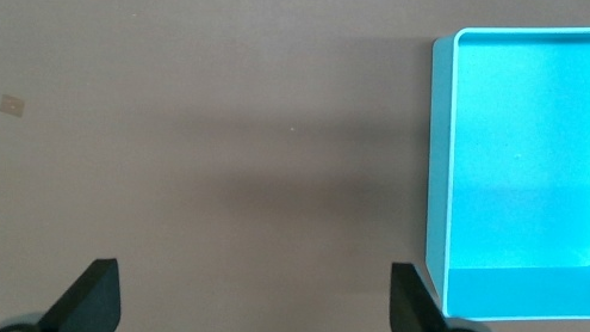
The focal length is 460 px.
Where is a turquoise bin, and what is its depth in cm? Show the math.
Position in the image: (550, 177)
Endpoints: (547, 29), (547, 319)
Apparent size = 319 - 29 = 290 px
Physical size ≈ 33.4 cm
Depth = focal length · physical size / apparent size = 460 · 33.4 / 290 = 53.0 cm
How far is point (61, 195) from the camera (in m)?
0.593
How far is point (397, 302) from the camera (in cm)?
13.9
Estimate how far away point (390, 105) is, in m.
0.576
